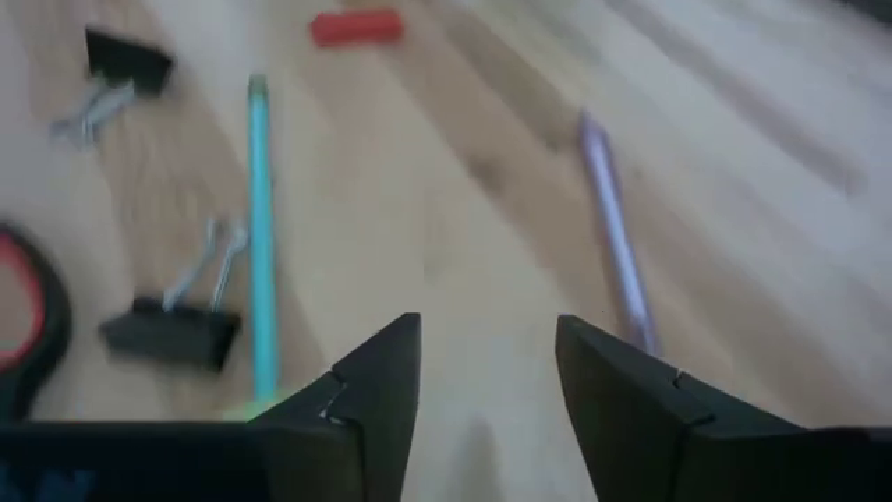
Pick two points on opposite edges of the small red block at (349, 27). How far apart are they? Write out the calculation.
True span: about 4.9 cm
Endpoints: (311, 30), (402, 24)
Span in pixels = sqrt((402 - 311)^2 + (30 - 24)^2) = 91 px
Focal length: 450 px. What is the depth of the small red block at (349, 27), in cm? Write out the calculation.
Distance from the camera = focal length * true span / span in pixels = 450 * 4.9 / 91 = 24.2 cm
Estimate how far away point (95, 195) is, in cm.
16.8
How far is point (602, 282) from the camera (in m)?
0.179
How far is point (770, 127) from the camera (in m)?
0.257
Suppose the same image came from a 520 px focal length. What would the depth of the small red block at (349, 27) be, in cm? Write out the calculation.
Distance from the camera = focal length * true span / span in pixels = 520 * 4.9 / 91 = 28.0 cm
